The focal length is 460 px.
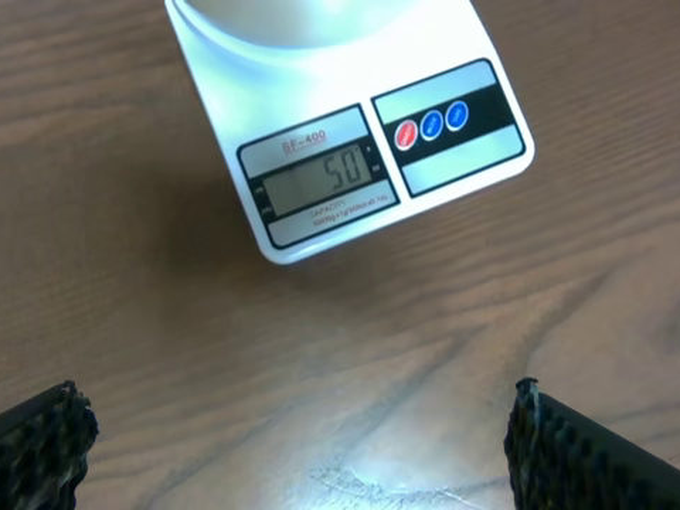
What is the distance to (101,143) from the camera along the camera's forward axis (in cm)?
23.1

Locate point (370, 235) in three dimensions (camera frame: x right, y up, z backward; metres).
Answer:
(0.015, 0.010, -0.242)

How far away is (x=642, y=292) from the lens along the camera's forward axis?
0.25 m

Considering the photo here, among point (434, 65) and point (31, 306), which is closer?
point (31, 306)

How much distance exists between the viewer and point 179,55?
246 mm

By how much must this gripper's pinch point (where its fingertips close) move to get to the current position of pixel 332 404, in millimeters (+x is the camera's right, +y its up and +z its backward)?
(5, -39, -129)

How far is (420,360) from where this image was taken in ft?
0.77

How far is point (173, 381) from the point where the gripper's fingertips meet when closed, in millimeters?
143

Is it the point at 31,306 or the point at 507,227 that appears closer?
the point at 31,306

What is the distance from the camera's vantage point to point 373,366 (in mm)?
230

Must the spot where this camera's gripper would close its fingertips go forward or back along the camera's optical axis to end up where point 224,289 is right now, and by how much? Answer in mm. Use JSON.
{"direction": "forward", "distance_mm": 131}

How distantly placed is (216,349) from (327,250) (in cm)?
7.5

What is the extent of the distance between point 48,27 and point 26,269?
0.446 feet

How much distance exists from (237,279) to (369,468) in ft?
0.36

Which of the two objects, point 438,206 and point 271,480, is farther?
point 438,206

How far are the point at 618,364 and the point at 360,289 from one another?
138 millimetres

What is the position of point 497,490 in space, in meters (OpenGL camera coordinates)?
(0.076, -0.114, -0.227)

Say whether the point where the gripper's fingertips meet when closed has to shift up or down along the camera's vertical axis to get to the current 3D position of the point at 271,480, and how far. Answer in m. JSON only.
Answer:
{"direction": "down", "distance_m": 0.072}

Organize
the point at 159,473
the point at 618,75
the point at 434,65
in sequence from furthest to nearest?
the point at 618,75 → the point at 434,65 → the point at 159,473

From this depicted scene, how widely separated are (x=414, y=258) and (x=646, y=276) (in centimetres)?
12.5

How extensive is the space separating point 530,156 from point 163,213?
0.19 m

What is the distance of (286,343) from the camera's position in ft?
0.74

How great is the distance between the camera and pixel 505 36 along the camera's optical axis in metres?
0.27

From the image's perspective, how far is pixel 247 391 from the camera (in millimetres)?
219

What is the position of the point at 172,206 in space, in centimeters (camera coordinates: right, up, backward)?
(-8.6, 2.5, -23.0)

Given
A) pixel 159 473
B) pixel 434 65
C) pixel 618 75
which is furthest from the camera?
pixel 618 75

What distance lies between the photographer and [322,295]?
0.762 ft
